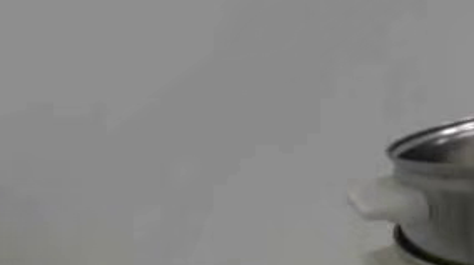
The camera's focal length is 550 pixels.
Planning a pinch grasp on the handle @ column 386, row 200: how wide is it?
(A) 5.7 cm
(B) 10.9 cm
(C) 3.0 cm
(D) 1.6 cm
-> (A)
